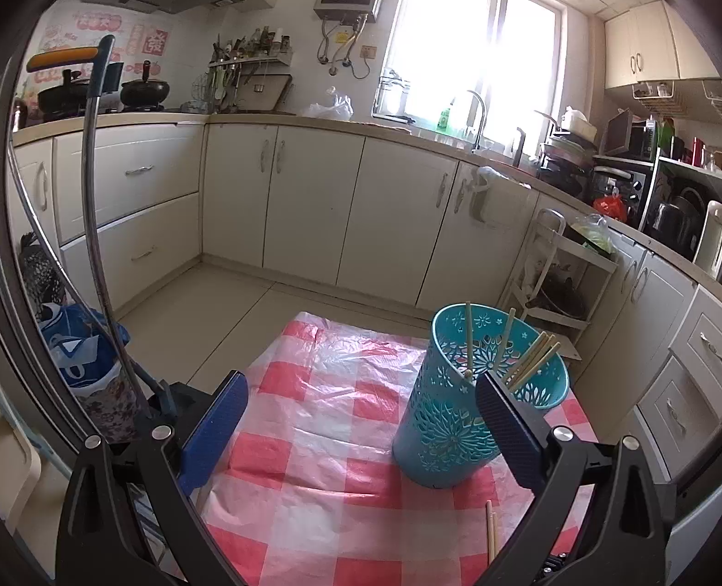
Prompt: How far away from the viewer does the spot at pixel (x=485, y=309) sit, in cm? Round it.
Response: The depth of the spot at pixel (x=485, y=309) is 26cm.

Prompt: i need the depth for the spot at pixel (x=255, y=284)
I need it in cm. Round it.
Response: The z-distance from the camera to the spot at pixel (x=255, y=284) is 130cm.

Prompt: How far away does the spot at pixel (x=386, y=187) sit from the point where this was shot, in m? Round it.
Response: The spot at pixel (x=386, y=187) lies at roughly 1.06m from the camera.

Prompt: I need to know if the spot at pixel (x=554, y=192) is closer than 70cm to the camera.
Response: No.

